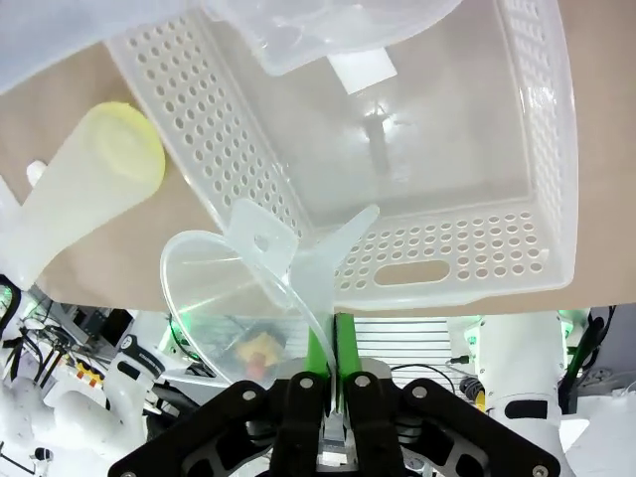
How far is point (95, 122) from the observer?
24.8 cm

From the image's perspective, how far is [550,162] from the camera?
171 millimetres

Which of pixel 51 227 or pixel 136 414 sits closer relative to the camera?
pixel 51 227

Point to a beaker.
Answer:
(328, 30)

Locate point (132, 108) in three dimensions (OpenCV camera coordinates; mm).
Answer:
(-161, -115, 264)

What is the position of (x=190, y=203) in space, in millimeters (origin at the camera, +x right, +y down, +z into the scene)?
(-129, -39, 336)

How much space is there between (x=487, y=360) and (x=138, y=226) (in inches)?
19.74

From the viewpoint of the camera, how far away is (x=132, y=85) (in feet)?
0.559

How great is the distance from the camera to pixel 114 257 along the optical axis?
45.7 cm

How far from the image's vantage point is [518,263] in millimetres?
204

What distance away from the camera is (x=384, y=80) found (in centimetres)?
21.1

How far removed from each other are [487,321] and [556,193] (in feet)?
1.282

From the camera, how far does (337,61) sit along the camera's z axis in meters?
0.209

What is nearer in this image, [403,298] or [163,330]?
[403,298]

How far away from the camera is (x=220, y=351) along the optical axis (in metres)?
0.174

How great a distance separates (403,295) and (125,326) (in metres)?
2.476

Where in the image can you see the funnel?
(234, 298)

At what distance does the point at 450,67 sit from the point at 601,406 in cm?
251.1

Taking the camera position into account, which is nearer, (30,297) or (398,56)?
(398,56)
